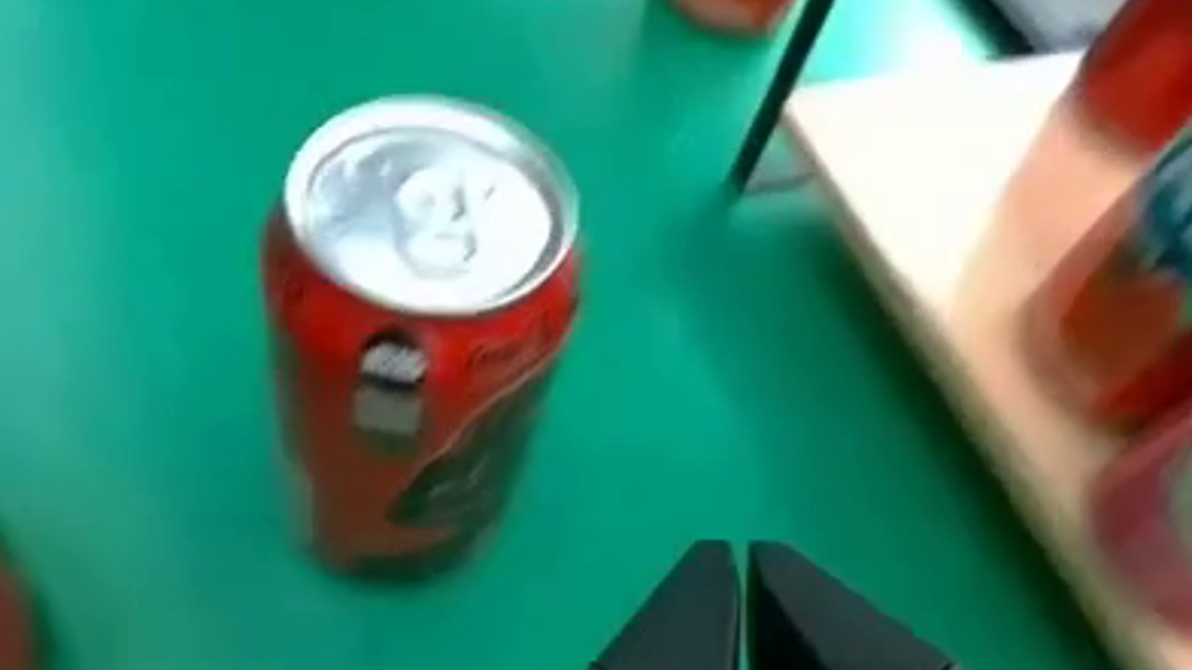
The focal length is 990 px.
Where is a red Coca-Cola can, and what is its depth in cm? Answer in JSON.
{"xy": [423, 216], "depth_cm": 18.7}
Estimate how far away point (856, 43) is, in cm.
46.9
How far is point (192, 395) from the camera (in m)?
0.286
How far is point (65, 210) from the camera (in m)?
0.306
